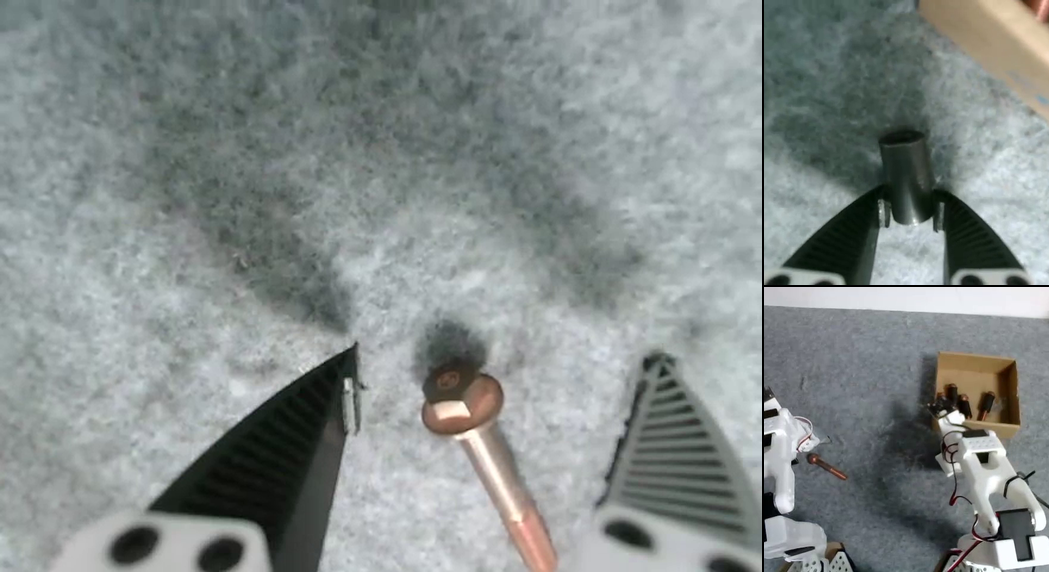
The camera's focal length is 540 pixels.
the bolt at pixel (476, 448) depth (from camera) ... 0.138 m.
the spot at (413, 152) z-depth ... 0.116 m.
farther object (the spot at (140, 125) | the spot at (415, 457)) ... The spot at (415, 457).
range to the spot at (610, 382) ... 0.138 m.
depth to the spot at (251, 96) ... 0.114 m.
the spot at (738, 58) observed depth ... 0.111 m.
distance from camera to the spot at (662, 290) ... 0.128 m.
